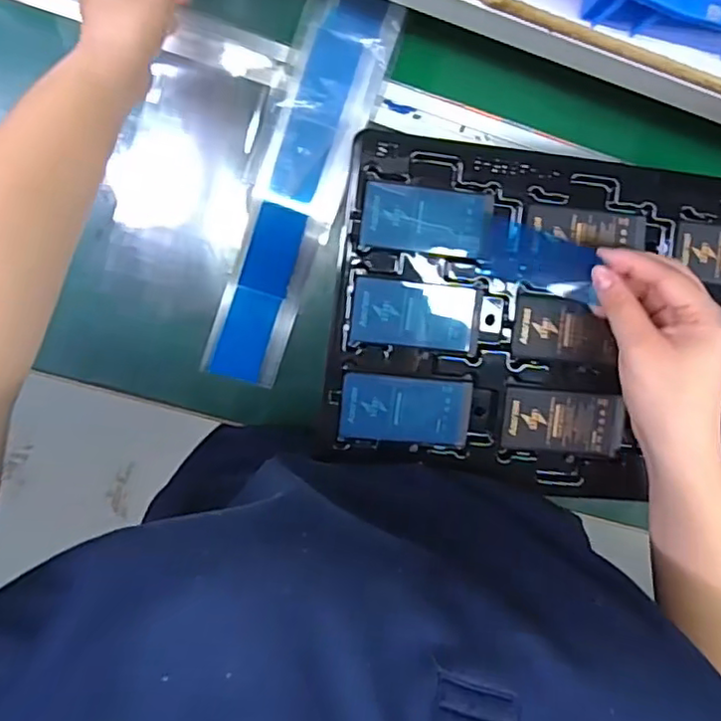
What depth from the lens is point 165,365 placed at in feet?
1.838

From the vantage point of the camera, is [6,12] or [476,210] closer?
[476,210]

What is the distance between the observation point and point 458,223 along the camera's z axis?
0.389 metres

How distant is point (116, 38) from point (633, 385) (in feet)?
1.195

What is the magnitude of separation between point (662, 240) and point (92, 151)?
1.188 feet

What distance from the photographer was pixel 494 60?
517 mm

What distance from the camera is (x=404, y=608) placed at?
23.2cm

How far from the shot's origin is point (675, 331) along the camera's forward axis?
0.331 m

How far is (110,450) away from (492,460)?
3.742ft

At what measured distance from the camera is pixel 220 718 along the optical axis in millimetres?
193

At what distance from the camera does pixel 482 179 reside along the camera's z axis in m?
0.378

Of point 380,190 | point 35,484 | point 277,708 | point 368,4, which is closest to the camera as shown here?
point 277,708

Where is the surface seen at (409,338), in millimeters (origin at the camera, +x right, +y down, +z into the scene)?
(33, -17, 405)

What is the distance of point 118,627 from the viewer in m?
0.217

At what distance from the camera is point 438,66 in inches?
20.47

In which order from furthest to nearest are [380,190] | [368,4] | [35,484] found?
[35,484]
[368,4]
[380,190]

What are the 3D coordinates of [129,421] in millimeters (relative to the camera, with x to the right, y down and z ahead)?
(-467, 108, 1404)

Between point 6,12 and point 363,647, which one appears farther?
point 6,12

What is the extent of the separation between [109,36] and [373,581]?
0.337 meters

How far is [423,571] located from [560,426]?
0.196 meters

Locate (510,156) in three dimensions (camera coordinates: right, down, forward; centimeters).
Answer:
(9.7, -13.2, 37.5)

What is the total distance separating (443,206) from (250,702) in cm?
28.3

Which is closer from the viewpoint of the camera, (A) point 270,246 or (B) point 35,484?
(A) point 270,246
